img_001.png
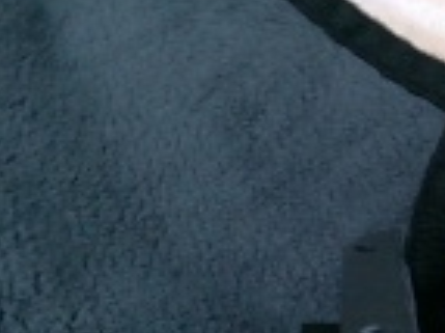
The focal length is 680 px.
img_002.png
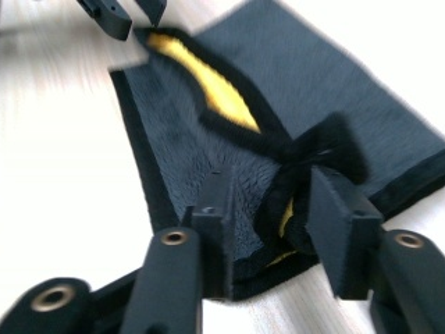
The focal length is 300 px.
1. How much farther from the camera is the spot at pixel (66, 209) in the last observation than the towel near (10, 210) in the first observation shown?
53 mm
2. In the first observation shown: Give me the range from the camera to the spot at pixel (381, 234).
101 mm
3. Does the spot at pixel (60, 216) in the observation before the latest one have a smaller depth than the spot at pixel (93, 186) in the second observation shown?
yes
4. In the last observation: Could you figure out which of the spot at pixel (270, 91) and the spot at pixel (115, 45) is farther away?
the spot at pixel (115, 45)
